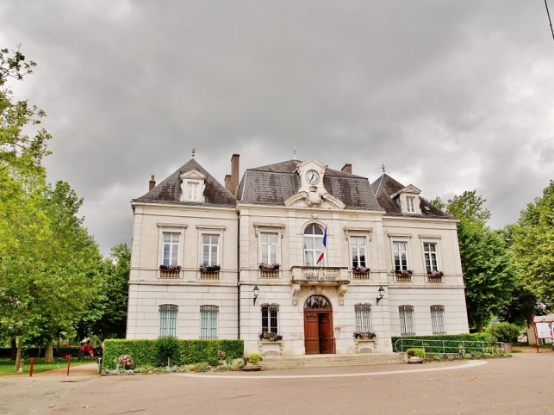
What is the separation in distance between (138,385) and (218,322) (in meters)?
8.82

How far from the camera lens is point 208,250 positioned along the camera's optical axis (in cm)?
2572

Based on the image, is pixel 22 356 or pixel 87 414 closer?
pixel 87 414

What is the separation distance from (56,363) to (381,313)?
2272cm

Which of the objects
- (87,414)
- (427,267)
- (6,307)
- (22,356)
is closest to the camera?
(87,414)

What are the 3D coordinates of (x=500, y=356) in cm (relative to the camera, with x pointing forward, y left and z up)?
(2467, -1205, -807)

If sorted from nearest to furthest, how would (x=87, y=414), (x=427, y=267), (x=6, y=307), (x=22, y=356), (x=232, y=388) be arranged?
(x=87, y=414)
(x=232, y=388)
(x=6, y=307)
(x=427, y=267)
(x=22, y=356)

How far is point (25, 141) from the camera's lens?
15.0m

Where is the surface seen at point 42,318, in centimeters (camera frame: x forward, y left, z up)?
(2321, 1196, -570)

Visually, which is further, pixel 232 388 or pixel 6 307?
pixel 6 307

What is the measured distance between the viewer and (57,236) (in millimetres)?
28857

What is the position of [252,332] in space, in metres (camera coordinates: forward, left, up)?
(23.96, 1.31, -6.59)

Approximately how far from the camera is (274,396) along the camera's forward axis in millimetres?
12538

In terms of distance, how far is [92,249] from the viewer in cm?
3574

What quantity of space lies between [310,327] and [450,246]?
1112 centimetres

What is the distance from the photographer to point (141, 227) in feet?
82.1

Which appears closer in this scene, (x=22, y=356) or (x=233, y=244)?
(x=233, y=244)

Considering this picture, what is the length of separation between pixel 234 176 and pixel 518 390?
2097cm

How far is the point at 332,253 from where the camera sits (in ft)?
86.4

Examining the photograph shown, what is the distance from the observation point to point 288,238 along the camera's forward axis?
85.5 ft

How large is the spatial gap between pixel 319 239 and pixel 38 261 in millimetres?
15632

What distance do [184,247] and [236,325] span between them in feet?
16.9

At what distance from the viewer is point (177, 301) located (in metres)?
24.4
